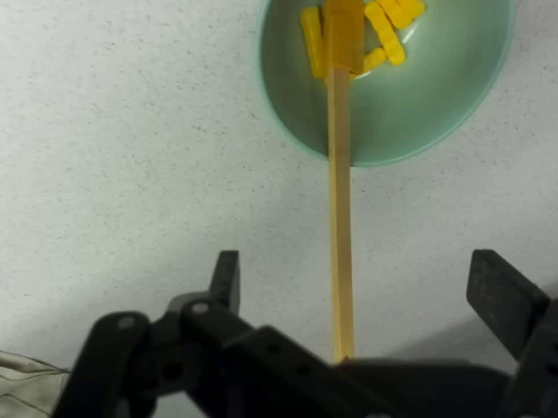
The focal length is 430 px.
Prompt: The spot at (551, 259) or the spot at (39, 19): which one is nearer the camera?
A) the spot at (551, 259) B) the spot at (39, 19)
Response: B

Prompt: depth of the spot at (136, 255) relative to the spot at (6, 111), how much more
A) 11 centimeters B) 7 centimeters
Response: A

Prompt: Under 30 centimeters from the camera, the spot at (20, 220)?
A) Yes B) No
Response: B

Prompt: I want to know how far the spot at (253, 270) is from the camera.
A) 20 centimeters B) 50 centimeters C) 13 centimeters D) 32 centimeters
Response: B

